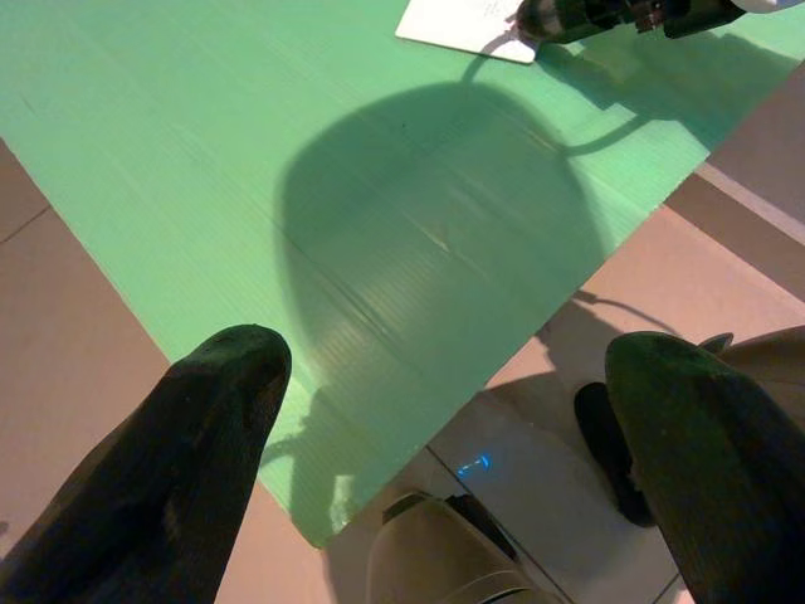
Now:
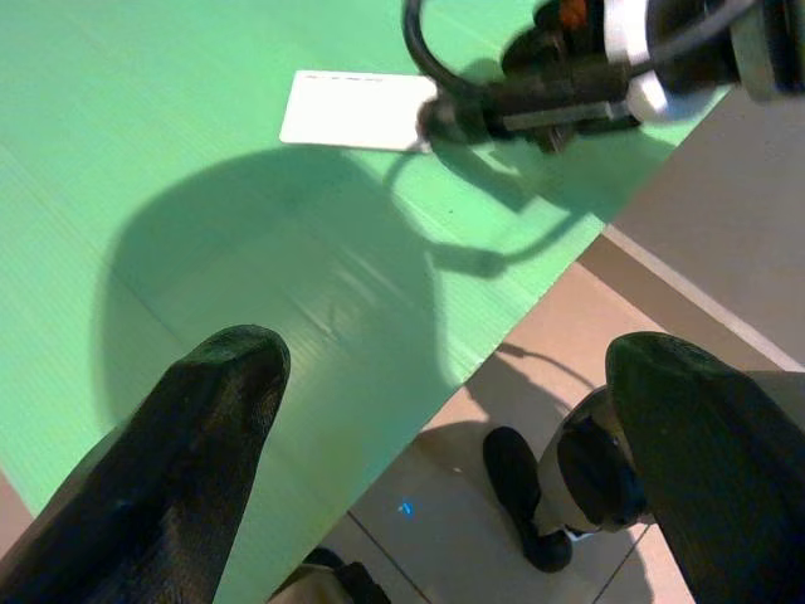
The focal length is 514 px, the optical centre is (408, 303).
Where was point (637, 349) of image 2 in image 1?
on the gripper
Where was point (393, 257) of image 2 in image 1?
[508, 176]
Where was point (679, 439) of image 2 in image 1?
on the gripper
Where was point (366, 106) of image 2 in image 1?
[473, 28]
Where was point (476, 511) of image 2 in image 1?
[567, 465]
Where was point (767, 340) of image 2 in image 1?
out of view
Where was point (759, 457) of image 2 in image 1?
on the gripper
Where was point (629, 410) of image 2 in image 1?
on the gripper
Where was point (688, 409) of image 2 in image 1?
on the gripper
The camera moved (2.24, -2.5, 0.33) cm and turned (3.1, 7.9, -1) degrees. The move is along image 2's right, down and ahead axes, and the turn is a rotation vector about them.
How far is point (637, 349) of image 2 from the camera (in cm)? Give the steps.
Match in image 1: it moves with the camera, so can't triangulate
Depth by eye: about 9.4 cm
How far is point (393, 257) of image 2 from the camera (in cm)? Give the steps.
Match in image 1: (508, 176)
Lens distortion: small
With the camera's turn undone = (508, 176) rotated by (-3.1, -7.9, 1) degrees = (437, 208)
Shift in y = 208 - 257 = -49 px
Pixels from centre = 208 - 303 = -95 px
Depth = (focal length * move down - pixels from centre * move ahead) / shift = (514 * (-2.5) - (-95) * 0.33) / (-49) = (-1285 - (-31.35)) / (-49) = -1253.65 / (-49) = 25.6 cm
